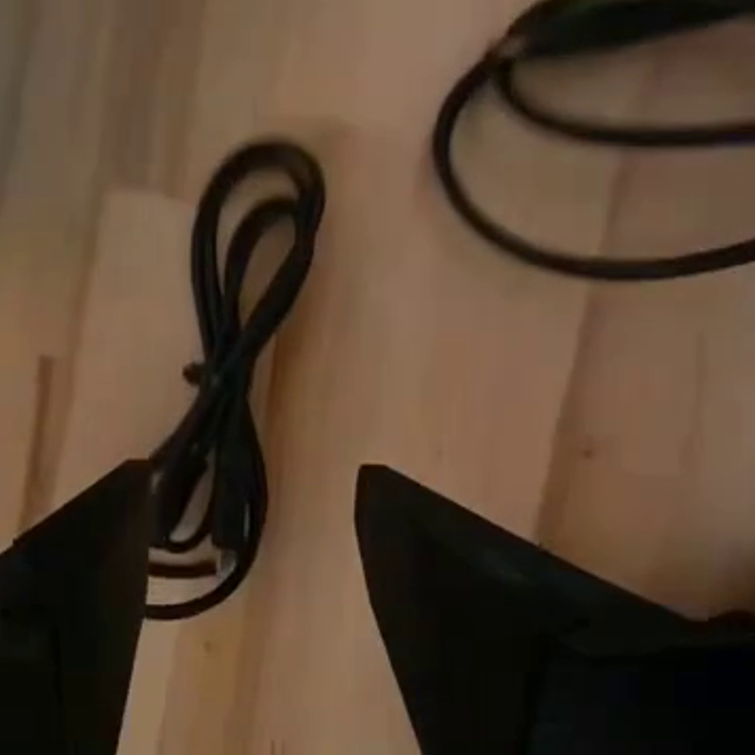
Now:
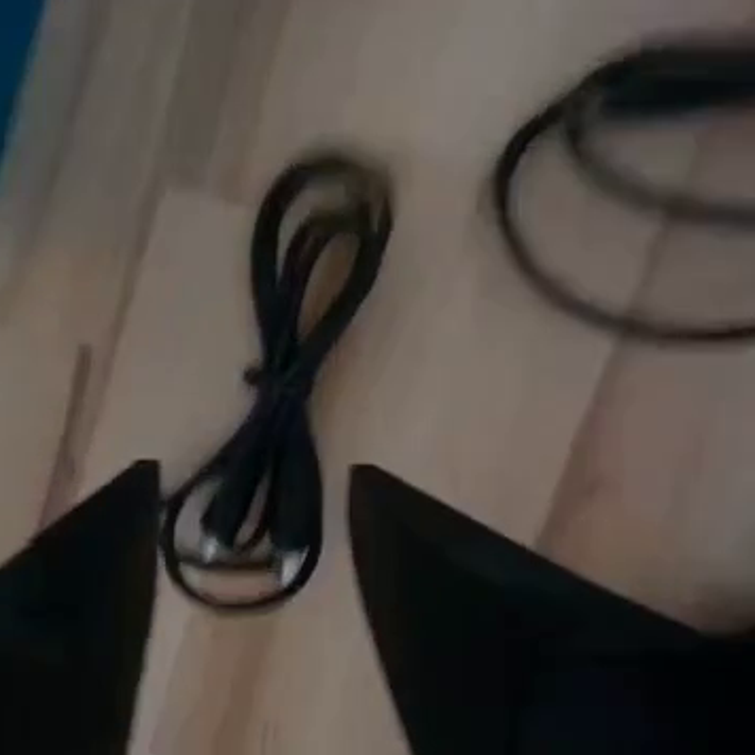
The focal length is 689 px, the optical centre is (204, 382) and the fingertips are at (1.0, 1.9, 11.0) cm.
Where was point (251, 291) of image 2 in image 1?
[192, 287]
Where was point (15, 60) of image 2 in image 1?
out of view
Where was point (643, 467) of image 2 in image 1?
[641, 425]
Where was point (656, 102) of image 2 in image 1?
[584, 39]
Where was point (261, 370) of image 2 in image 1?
[202, 364]
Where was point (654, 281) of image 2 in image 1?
[621, 217]
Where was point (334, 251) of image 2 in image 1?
[270, 238]
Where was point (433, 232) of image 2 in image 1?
[378, 205]
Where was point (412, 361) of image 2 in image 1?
[372, 340]
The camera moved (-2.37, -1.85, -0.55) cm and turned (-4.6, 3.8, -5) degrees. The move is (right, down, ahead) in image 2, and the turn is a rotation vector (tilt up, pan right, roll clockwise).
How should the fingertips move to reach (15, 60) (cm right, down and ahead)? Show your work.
In image 1: out of view, so can't triangulate
Depth by eye ≈ 19.2 cm
Right of the camera = (x - centre x) · depth / focal length = (15 - 204) · 19.2 / 689 = -5.3 cm
Down from the camera = (y - centre y) · depth / focal length = (60 - 382) · 19.2 / 689 = -9.0 cm
Offset = (right, down, depth) - fingertips = (-5.3, -9.0, 19.2) - (1.0, 1.9, 11.0) = (-6.3, -10.9, 8.2) cm
Between the fingers? no
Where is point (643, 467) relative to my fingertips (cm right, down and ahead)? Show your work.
In image 1: (641, 425)
Lens distortion: small
With the camera's turn undone = (641, 425) rotated by (4.6, -3.8, 5) degrees = (575, 403)
Shift in x = 575 - 643 = -68 px
Pixels from centre = 575 - 204 = 371 px
Depth = (focal length · move right - pixels from centre · move ahead) / shift = (689 · (-2.37) - 371 · (-0.55)) / (-68) = (-1632.93 - (-204.05)) / (-68) = -1428.88 / (-68) = 21.0 cm
Right of the camera ≈ 13.6 cm
Down from the camera ≈ 2.6 cm
Offset = (right, down, depth) - fingertips = (13.6, 2.6, 21.0) - (1.0, 1.9, 11.0) = (12.6, 0.7, 10.0) cm
Between the fingers? no
